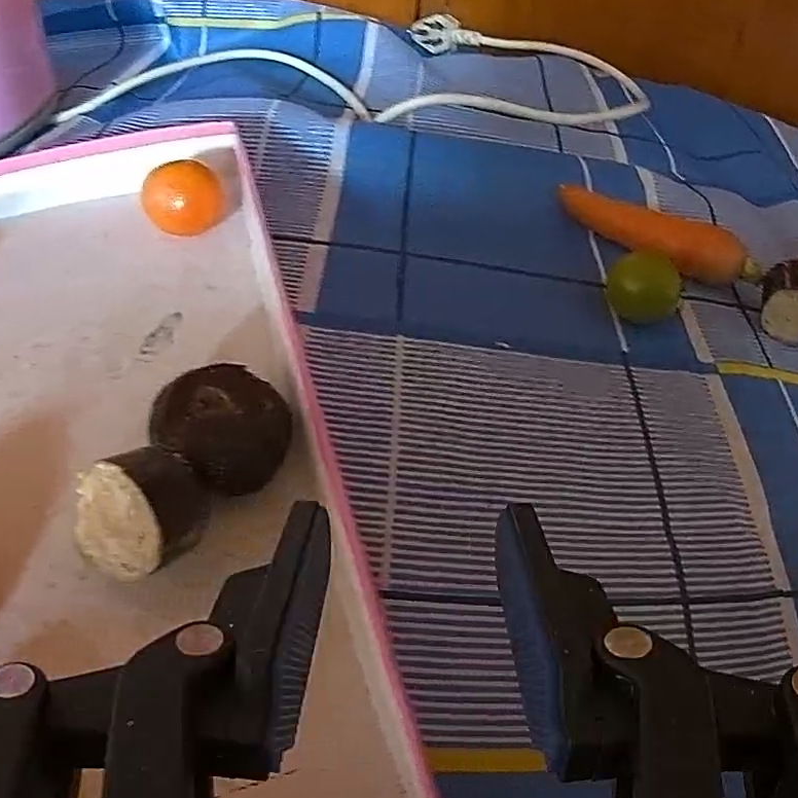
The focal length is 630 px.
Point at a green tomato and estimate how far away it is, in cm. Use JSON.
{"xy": [646, 284], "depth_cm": 25.7}
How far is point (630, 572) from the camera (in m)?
0.182
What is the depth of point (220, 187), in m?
0.259
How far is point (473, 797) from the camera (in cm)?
13.1
